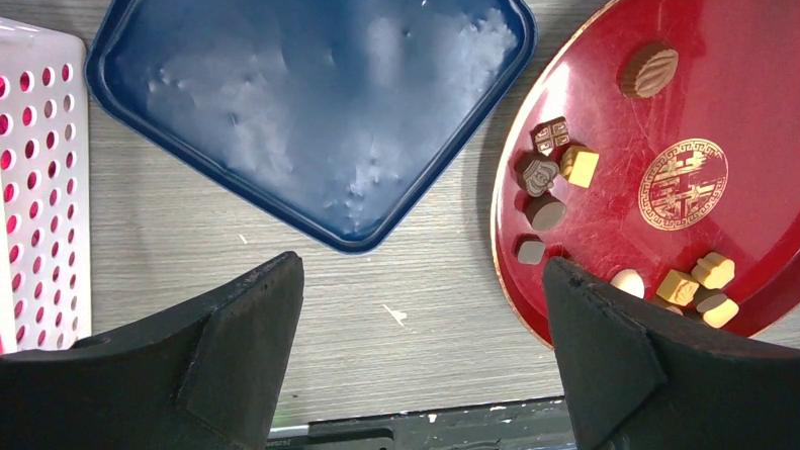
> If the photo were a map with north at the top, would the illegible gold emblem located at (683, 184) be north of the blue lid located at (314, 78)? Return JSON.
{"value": "no"}
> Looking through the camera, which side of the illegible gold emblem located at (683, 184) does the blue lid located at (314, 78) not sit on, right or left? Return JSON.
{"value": "right"}
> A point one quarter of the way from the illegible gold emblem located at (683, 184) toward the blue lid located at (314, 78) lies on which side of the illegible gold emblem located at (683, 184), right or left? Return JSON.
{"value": "left"}
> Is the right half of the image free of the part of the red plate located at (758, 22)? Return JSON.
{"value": "no"}
